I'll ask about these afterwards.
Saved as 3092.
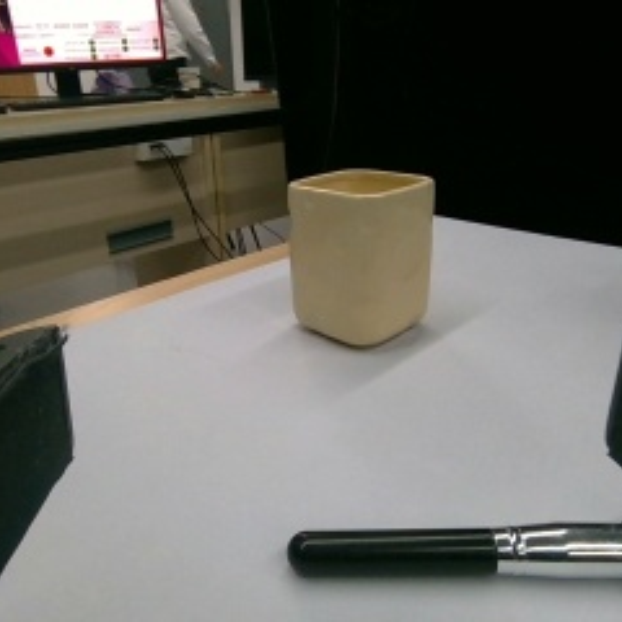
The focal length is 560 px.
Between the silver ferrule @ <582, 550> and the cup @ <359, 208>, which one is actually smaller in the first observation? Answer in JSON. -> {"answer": "silver ferrule"}
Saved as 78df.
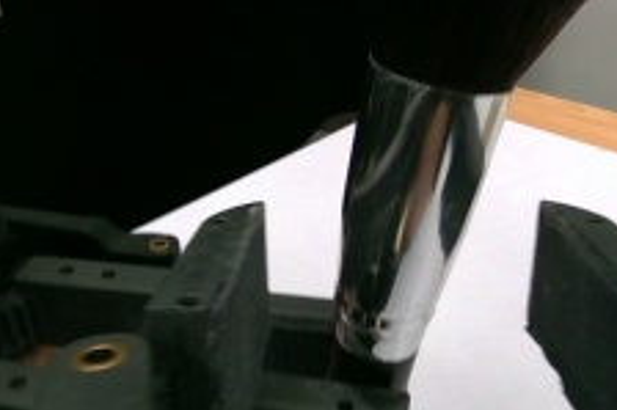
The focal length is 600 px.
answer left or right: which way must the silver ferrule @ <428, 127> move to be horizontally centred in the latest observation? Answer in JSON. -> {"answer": "left"}
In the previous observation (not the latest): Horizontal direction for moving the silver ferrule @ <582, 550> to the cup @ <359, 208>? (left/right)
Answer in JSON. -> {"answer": "left"}
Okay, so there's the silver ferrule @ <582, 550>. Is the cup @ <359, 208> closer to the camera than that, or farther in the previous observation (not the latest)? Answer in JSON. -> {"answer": "farther"}
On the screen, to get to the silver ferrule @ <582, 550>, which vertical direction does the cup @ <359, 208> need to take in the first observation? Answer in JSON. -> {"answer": "down"}
